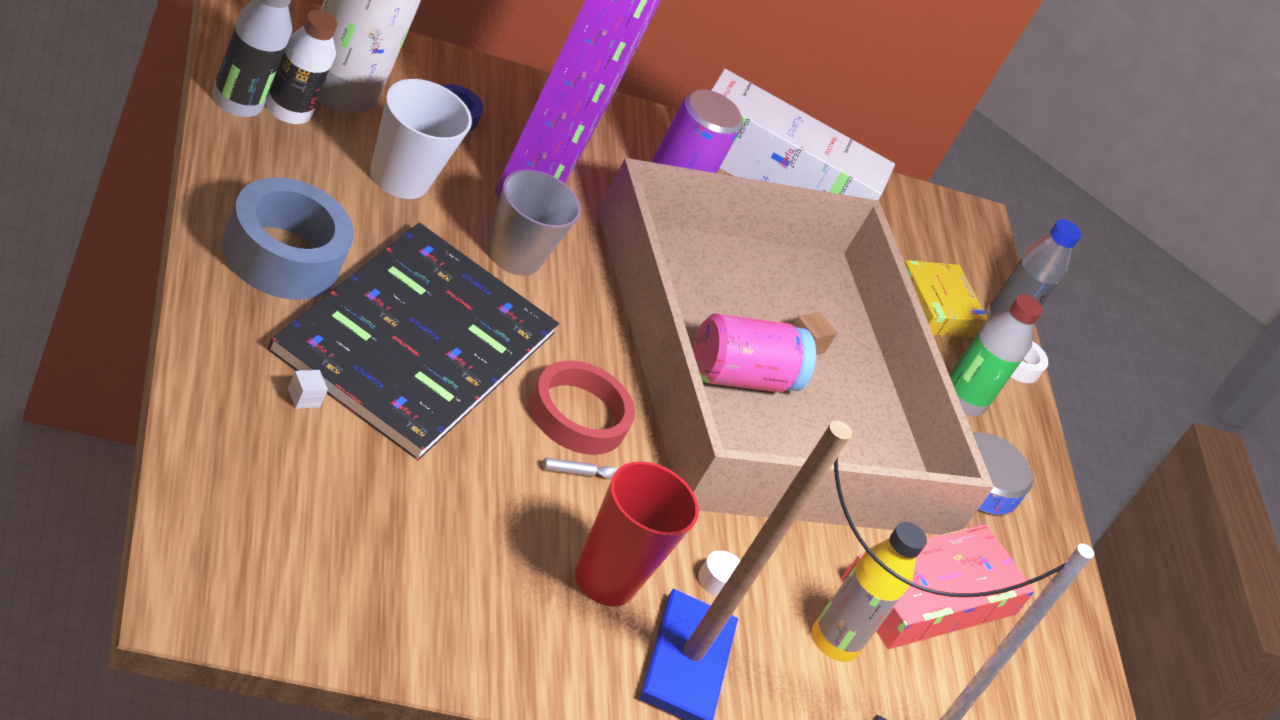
Please give distance of the cup at 417,136 from pixel 1162,338. Measure in m. No need to be exact.
2.5 metres
What's the distance between pixel 985,611 and the bottle at 303,69? Measure in m. No need to be exact.
0.8 metres
What's the as-the-crow-flies distance from pixel 960,221 to pixel 334,219? Measure in m. No need to be exact.
0.8 metres
does the bottle at 303,69 exceed 5.1 metres in distance from the camera
no
Pixel 960,221 vs the cup at 417,136, which is nearer the lens?
the cup at 417,136
Compare the depth of pixel 1162,338 and pixel 985,611; which is closer to the camera?
pixel 985,611
